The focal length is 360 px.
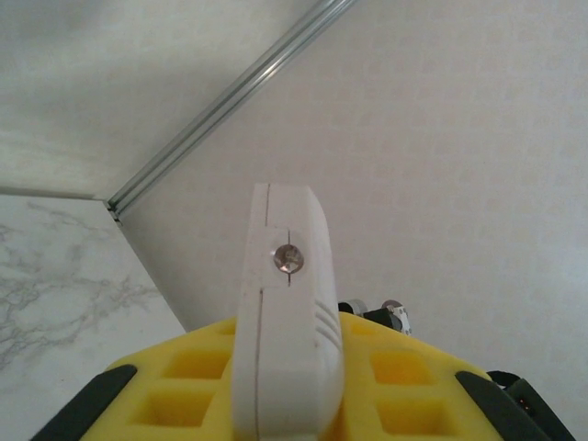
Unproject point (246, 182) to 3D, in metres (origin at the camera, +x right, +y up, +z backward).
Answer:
(-0.097, 0.077, -0.758)

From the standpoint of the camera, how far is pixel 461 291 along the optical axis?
2.129 ft

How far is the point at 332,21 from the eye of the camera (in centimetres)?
71.4

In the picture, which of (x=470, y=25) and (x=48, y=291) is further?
(x=470, y=25)

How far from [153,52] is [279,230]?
56.8cm

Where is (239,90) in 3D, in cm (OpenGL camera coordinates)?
(-11.0, 26.5, -73.9)

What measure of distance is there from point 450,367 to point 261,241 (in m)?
0.041

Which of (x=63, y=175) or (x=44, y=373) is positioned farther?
(x=63, y=175)

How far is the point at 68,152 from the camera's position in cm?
60.2

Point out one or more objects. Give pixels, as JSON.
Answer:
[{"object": "small clear emitter bulb", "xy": [287, 260]}]

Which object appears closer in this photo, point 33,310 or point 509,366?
point 33,310

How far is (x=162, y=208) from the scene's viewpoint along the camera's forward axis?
81.0 centimetres

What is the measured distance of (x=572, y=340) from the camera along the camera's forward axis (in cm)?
60.7

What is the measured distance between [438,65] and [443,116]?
0.314 ft

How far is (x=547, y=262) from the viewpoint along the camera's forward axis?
2.023 ft

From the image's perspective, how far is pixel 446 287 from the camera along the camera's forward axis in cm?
65.5

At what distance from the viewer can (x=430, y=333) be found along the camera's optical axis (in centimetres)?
66.0

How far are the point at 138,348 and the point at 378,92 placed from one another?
2.057 ft
